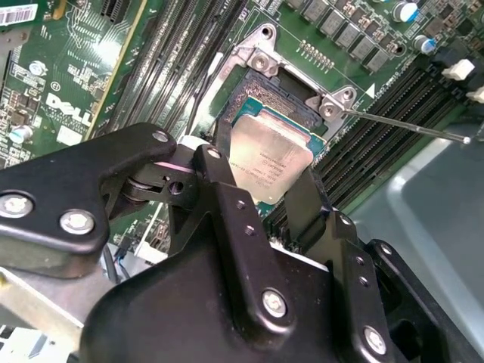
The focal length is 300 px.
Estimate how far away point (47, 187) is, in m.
0.07
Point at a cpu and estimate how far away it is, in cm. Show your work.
Location: (276, 155)
Edges: (230, 130), (299, 176)
Span in the image = sqrt((299 - 230)^2 + (176 - 130)^2) = 83 px
True span: about 4.2 cm
Distance = focal length * true span / span in the image = 300 * 4.2 / 83 = 15.2 cm
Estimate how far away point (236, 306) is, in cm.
6.2
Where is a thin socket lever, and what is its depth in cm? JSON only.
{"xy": [408, 125], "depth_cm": 12.4}
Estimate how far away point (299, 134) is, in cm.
14.5
